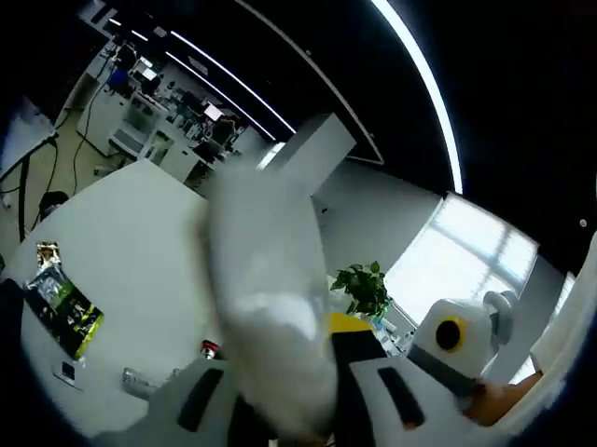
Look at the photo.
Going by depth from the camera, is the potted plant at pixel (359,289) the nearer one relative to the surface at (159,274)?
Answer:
No
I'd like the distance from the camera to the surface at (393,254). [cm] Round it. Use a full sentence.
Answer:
Seen from the camera, the surface at (393,254) lies at a depth of 247 cm.
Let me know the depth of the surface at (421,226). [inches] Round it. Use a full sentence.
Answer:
The camera sees the surface at (421,226) at a depth of 94 in.
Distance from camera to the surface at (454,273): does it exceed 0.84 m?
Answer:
Yes
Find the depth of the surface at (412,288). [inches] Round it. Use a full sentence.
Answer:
The surface at (412,288) lies at roughly 82 in from the camera.
